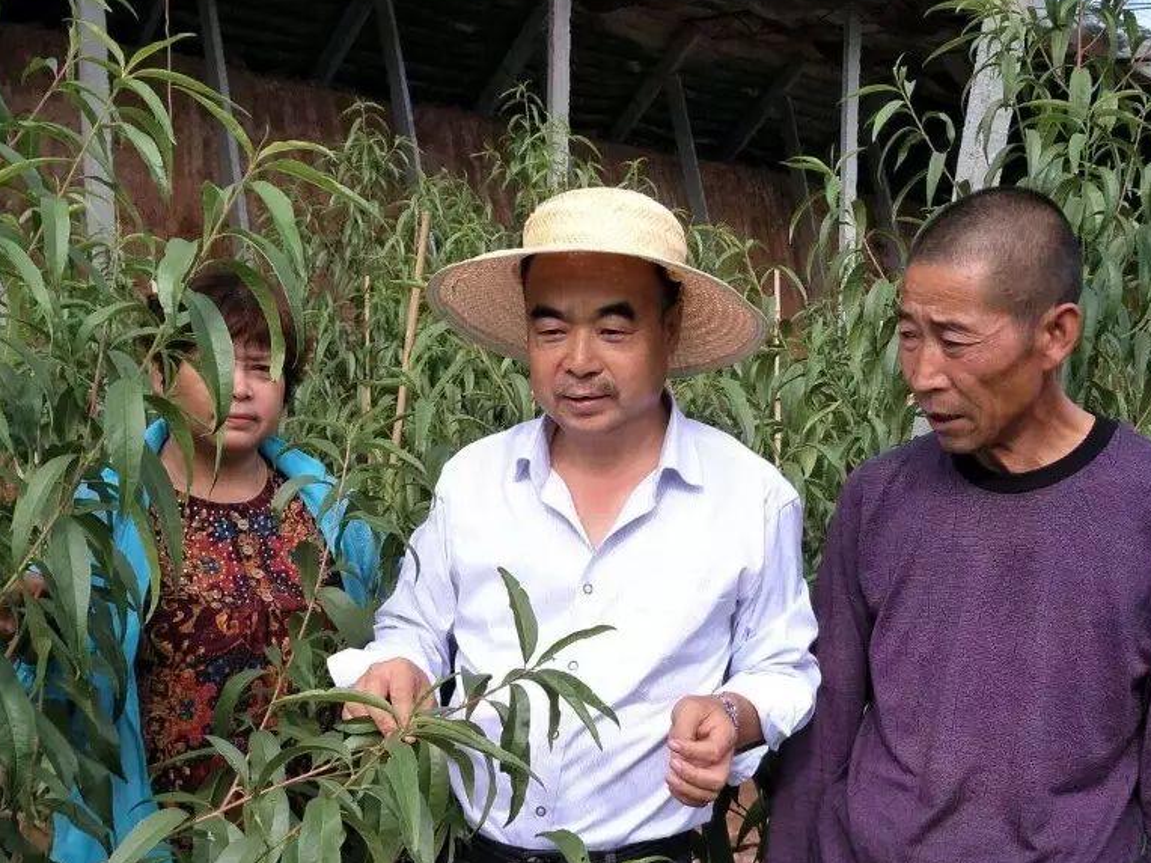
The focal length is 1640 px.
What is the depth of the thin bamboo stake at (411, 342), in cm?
229.4
